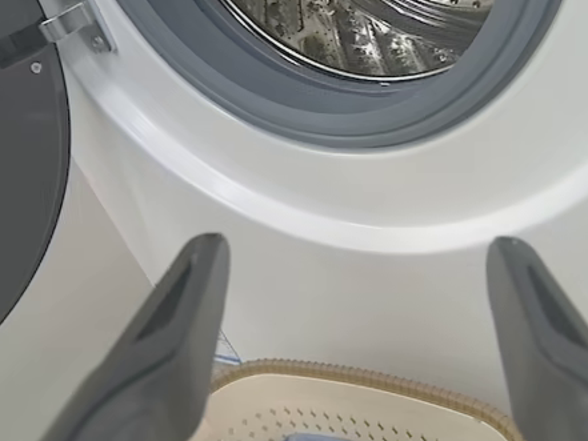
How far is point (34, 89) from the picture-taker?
0.474 metres

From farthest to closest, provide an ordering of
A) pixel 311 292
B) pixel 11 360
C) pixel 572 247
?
pixel 11 360 → pixel 311 292 → pixel 572 247

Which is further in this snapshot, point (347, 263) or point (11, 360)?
point (11, 360)

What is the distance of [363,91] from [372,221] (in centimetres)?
9.8

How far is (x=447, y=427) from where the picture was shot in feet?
1.518

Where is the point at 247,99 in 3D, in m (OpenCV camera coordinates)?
(-0.033, -0.086, 0.462)

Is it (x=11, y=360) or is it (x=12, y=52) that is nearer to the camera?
(x=12, y=52)

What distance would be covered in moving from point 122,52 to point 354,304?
10.46 inches

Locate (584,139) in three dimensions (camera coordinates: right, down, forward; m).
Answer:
(0.157, -0.043, 0.342)

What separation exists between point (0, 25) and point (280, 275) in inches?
11.06

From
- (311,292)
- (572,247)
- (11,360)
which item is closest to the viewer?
(572,247)

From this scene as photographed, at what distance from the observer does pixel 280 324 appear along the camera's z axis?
0.611 metres

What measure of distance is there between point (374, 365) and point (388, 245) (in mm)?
154

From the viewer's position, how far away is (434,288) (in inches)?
18.40

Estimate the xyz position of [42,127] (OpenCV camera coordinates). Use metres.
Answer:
(-0.183, -0.068, 0.486)

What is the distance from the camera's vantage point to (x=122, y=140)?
543mm

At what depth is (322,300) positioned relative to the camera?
55.2cm

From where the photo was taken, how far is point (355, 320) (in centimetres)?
54.8

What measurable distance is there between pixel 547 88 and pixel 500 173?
70 millimetres

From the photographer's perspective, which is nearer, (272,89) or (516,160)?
(516,160)

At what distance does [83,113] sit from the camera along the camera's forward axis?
1.807ft

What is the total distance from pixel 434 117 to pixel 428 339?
0.194 meters

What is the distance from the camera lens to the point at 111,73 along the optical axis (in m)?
0.514
